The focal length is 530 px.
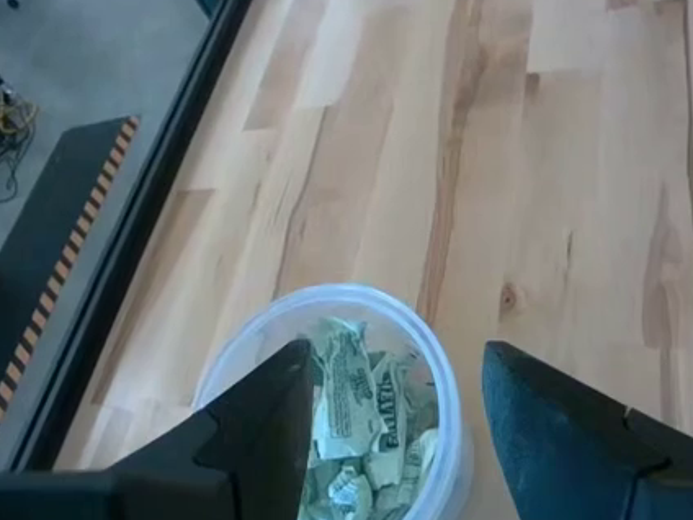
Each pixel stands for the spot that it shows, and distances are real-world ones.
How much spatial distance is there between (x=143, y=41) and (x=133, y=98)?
1.349ft

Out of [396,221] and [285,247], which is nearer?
[396,221]

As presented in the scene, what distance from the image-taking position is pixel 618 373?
0.746 feet

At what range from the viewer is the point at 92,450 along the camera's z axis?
1.096ft

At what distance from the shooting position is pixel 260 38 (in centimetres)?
47.8

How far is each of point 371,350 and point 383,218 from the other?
12.1cm

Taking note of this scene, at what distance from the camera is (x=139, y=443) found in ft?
1.050

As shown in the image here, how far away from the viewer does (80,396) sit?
35.9cm

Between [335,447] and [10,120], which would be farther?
[10,120]

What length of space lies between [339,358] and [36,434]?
250mm

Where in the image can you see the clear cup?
(445, 461)

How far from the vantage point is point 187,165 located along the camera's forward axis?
435 mm

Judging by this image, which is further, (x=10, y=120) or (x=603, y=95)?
(x=10, y=120)

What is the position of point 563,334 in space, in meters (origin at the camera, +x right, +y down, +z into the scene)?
(0.101, 0.035, 0.246)

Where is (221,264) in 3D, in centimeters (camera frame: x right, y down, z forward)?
(-8.6, 0.3, 36.5)

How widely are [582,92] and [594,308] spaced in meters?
0.135

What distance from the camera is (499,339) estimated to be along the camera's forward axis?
0.846 feet

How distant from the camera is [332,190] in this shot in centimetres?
35.3
